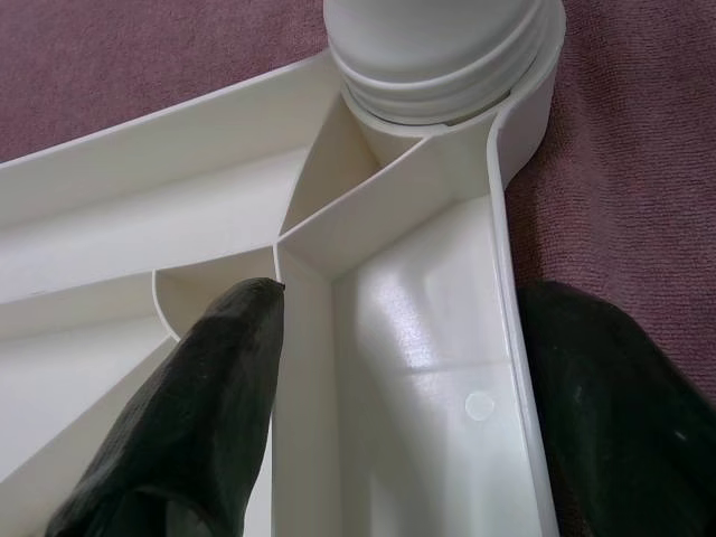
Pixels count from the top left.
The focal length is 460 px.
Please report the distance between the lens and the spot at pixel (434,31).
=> roughly 8.7cm
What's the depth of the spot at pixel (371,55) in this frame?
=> roughly 9.5cm
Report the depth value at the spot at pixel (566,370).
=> roughly 7.1cm
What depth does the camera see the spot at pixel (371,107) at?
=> roughly 10.9cm
